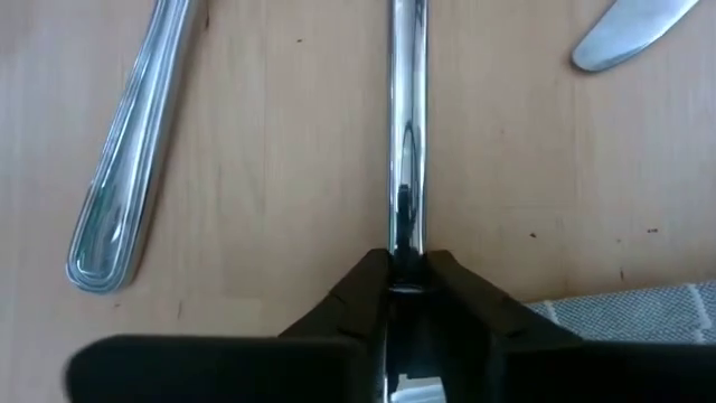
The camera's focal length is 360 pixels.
range to the slim shiny silver handle at column 406, row 122 ... 8.8 centimetres
the spot at pixel column 126, row 160 distance from lens ... 9.4 centimetres
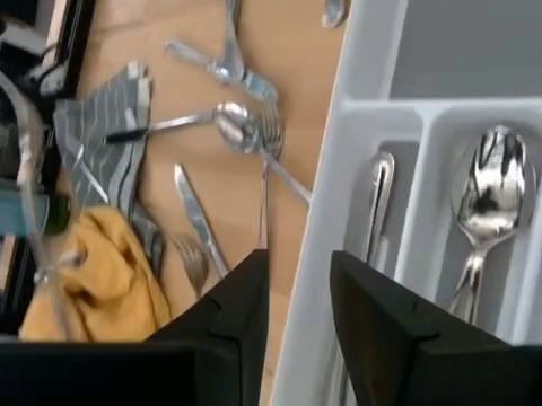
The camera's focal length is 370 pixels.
range to the shiny spoon at column 487, row 203 ... 20.0 centimetres
the spot at pixel column 158, row 213 distance from lens ... 42.3 centimetres
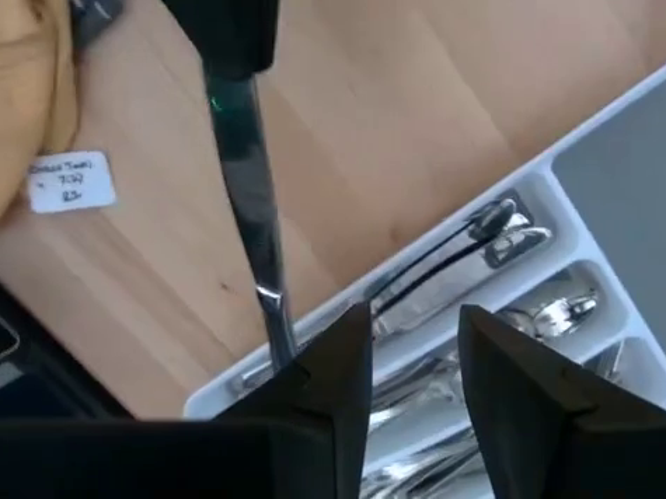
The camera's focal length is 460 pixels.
range to the spot at pixel column 25, row 216 ... 31.7 centimetres
the spot at pixel column 568, row 281 distance from lens ... 25.9 centimetres
